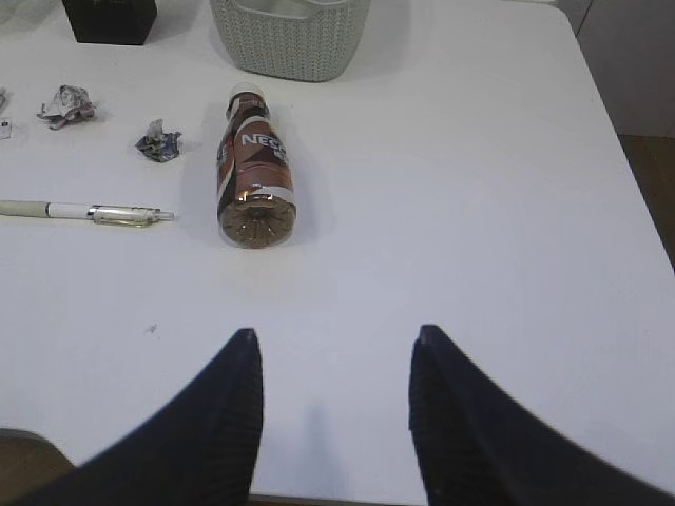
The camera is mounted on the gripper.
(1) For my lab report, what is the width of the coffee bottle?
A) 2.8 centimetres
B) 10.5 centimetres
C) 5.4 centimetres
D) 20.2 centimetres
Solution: C
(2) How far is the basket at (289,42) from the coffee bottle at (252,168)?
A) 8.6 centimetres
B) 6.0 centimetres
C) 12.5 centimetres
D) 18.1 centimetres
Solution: D
